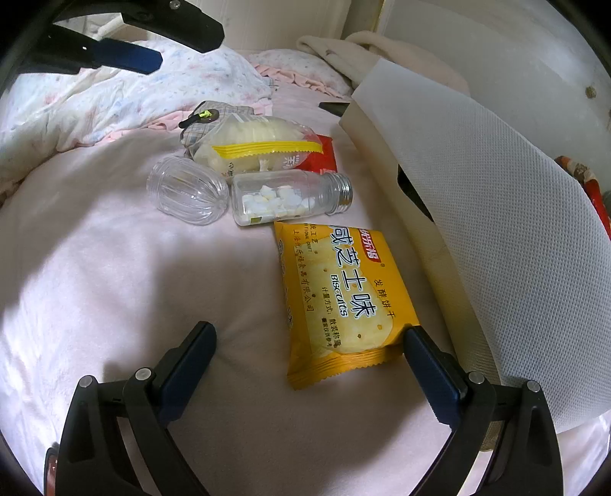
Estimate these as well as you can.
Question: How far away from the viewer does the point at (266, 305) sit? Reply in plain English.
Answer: The range from the camera to the point at (266, 305) is 0.123m.

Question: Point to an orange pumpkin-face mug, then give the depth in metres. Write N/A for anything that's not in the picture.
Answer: N/A

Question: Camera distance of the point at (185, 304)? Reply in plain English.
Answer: The point at (185, 304) sits 0.112m from the camera.

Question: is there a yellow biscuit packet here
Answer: Yes

